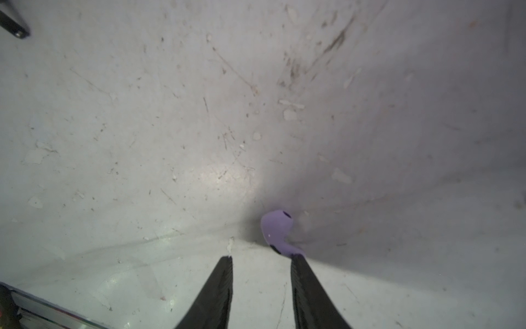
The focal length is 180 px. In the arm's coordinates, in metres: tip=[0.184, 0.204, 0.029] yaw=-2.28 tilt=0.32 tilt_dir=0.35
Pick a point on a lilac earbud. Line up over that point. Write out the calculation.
Lilac earbud: pixel (276, 221)
Where the gripper would land: (264, 243)
Gap right in the picture ≈ 0.007 m
Gap up in the picture ≈ 0.016 m
Picture right, in the arm's axes = (cos(yaw), sin(yaw)) = (cos(-2.28), sin(-2.28)) = (-0.651, -0.759)
Picture up, in the arm's axes = (-sin(yaw), cos(yaw)) = (0.759, -0.651)
Move = gap right · picture right + gap up · picture up = 0.007 · (-0.651, -0.759) + 0.016 · (0.759, -0.651) = (0.008, -0.016) m
Goal = tip + move = (0.184, 0.204) + (0.008, -0.016) = (0.192, 0.188) m
Distance to move = √(0.008² + (-0.016)²) = 0.018 m
Lined up to begin with (within 0.02 m)? 0.018 < 0.02, so yes
